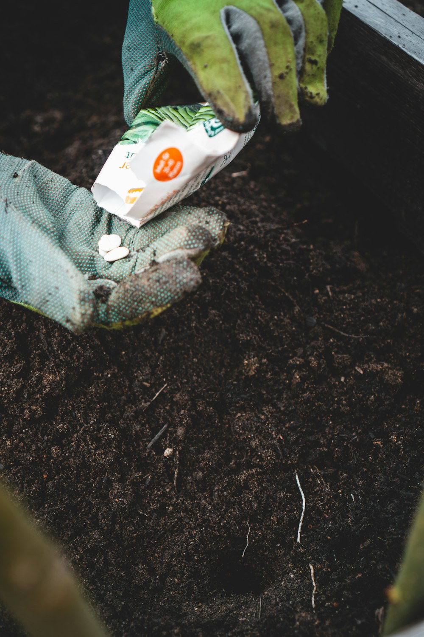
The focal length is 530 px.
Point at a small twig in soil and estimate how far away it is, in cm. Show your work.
Pixel: (302, 509)
Edges: (297, 474), (299, 543)
Apparent size = √((299 − 297)² + (543 − 474)²) = 69 px
Physical size ≈ 5.5 cm
Distance = focal length × physical size / apparent size = 530 × 5.5 / 69 = 42.2 cm
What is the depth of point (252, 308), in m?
0.50
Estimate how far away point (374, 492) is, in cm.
42.0
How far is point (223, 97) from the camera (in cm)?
35.0
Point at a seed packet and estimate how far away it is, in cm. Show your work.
Pixel: (164, 160)
Edges: (98, 203), (258, 119)
Apparent size = √((258 − 98)² + (203 − 119)²) = 181 px
Physical size ≈ 13.0 cm
Distance = focal length × physical size / apparent size = 530 × 13.0 / 181 = 38.1 cm
